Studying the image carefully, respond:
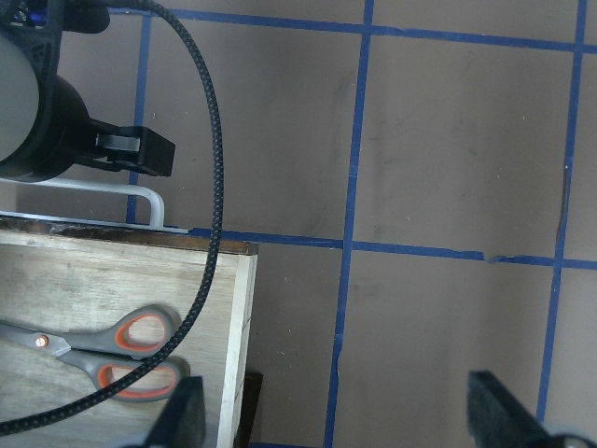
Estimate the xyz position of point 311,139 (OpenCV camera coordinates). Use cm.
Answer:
(1.3, -9.6, 48.1)

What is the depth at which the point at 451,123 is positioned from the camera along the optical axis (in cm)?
48.0

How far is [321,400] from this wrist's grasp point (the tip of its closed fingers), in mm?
360

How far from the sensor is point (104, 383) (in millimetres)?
359

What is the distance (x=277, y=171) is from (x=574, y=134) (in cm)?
33.3

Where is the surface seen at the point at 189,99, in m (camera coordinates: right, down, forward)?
(-0.122, -0.140, 0.479)

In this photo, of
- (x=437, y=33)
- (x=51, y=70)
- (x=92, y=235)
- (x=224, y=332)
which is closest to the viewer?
(x=51, y=70)

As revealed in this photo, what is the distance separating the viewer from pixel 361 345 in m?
0.489

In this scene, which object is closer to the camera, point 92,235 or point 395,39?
point 92,235

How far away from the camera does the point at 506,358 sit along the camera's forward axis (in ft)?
1.607

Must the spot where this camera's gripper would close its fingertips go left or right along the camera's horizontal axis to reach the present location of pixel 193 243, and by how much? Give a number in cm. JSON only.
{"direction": "left", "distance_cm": 8.7}

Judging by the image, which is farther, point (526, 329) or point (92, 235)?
point (526, 329)

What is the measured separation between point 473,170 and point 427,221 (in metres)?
0.076

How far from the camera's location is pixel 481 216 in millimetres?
484

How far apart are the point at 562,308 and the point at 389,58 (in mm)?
342

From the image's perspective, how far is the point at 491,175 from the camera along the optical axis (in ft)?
1.582

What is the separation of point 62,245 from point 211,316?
128 millimetres

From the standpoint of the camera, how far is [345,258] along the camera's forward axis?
486 millimetres

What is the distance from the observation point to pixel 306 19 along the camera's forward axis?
476mm

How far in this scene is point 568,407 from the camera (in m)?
0.492

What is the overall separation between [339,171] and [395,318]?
0.583 feet

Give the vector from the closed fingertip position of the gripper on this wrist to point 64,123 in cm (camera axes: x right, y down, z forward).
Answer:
(-14.9, -11.7, 9.1)

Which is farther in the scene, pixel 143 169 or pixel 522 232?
pixel 522 232

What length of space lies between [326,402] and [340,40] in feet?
1.331

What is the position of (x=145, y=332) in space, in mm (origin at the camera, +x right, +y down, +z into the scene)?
(-129, 90, 364)

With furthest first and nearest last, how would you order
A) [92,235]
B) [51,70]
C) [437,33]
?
[437,33]
[92,235]
[51,70]

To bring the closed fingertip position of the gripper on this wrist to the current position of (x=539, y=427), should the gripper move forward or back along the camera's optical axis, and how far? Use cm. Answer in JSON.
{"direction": "back", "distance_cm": 4.9}
